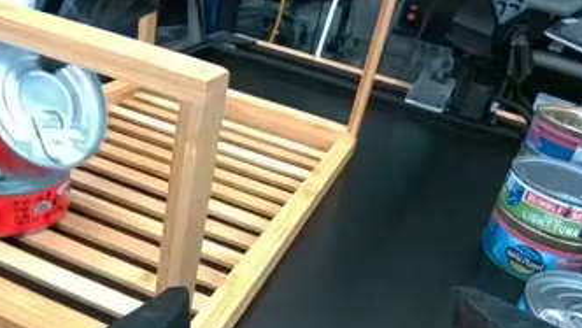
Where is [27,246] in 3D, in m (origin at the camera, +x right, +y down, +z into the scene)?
(-0.168, 0.052, 0.349)

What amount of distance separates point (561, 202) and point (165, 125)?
34.8 centimetres

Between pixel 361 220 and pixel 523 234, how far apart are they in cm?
12.3

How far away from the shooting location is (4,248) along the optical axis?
12.95 inches

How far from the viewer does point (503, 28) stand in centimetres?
68.1

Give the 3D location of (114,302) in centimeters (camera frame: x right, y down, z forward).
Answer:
(-9.9, 7.7, 30.7)

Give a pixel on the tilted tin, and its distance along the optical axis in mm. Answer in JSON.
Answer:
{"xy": [34, 100], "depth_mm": 321}

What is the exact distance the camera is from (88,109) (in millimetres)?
341

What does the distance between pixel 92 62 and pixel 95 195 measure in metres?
0.248

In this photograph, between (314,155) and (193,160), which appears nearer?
(193,160)

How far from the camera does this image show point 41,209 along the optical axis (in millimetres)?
338

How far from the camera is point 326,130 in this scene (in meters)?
0.566

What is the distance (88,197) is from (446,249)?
0.916 feet

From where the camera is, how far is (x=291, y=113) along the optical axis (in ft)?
1.910

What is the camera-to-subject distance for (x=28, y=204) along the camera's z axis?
33.1cm

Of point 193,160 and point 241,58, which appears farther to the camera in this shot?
point 241,58

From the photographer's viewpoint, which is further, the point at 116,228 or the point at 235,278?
the point at 116,228

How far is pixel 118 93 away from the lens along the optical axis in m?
0.577
